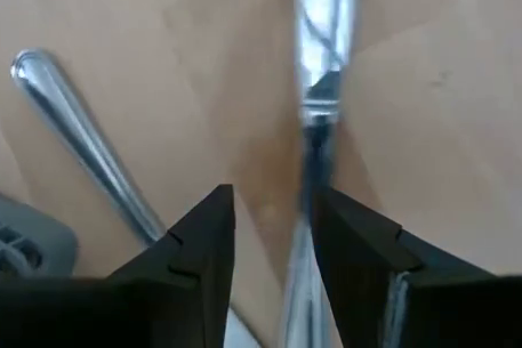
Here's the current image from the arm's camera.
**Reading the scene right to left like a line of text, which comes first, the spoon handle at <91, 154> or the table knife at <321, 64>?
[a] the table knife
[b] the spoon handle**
[a] the table knife

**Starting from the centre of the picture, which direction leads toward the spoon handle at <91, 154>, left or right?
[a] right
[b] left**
[b] left

